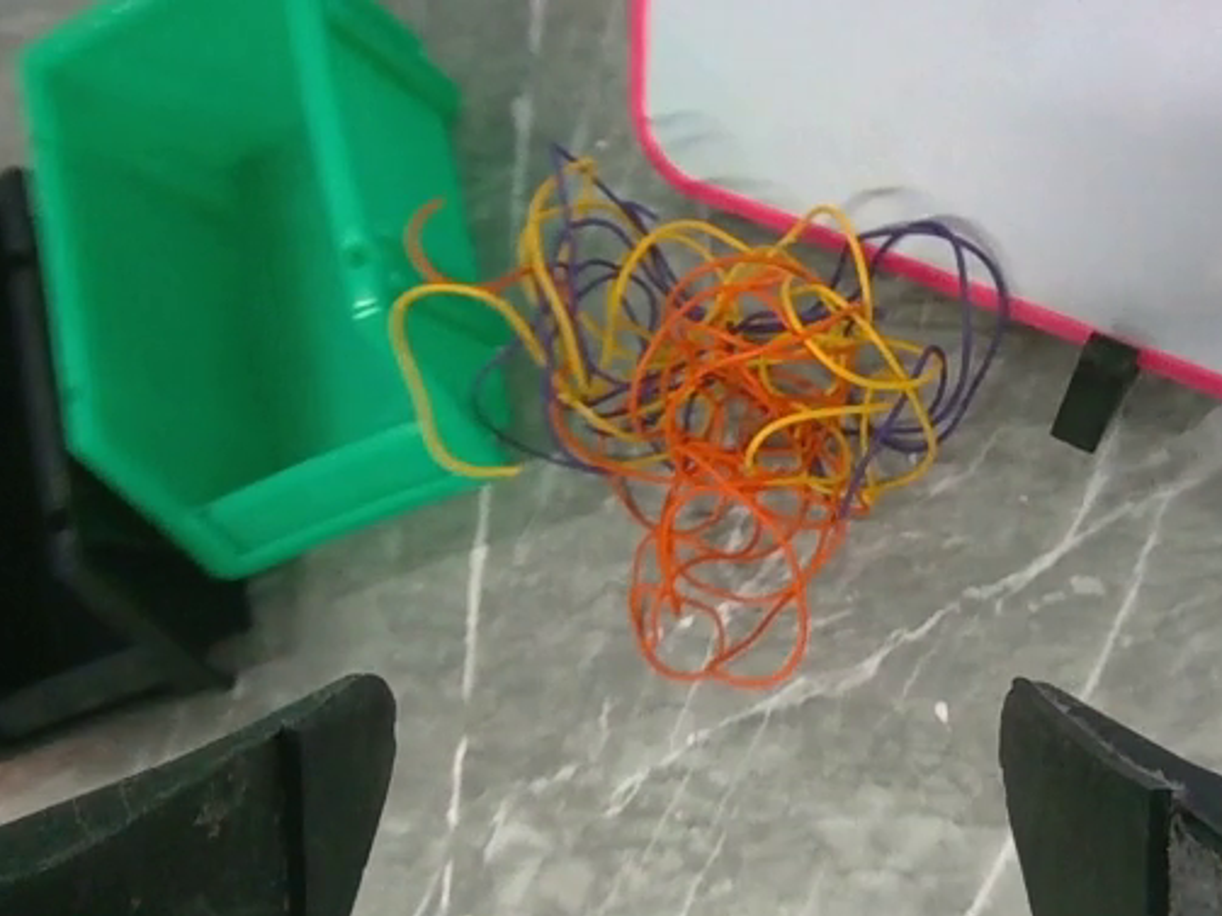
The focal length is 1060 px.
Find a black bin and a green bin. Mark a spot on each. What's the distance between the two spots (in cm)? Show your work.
Black bin: pixel (23, 608), depth ≈ 41.6 cm
Green bin: pixel (239, 120), depth ≈ 38.6 cm
Offset in the image plane ≈ 20.7 cm
Depth offset = 41.6 - 38.6 = 3.0 cm
Distance = √(offset in the image plane² + depth offset²) = √(20.7² + 3.0²) = 20.9 cm
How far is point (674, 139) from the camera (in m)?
0.324
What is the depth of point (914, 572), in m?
0.313
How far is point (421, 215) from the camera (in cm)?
33.0
